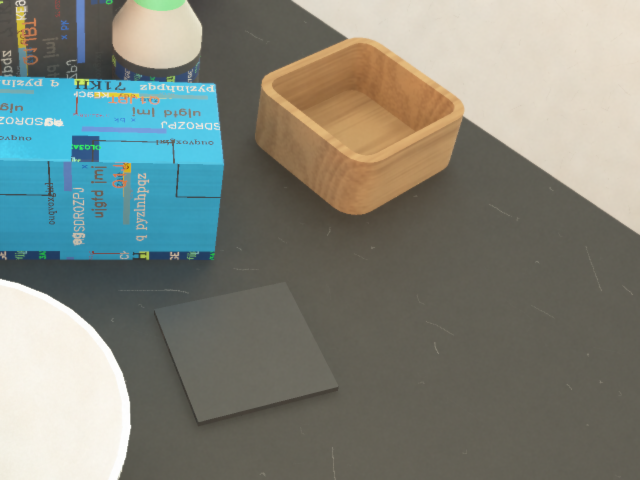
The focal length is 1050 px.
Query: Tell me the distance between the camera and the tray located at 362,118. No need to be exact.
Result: 686 mm
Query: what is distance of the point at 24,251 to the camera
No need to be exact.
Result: 556 mm
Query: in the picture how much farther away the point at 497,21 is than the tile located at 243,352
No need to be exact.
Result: 427 mm
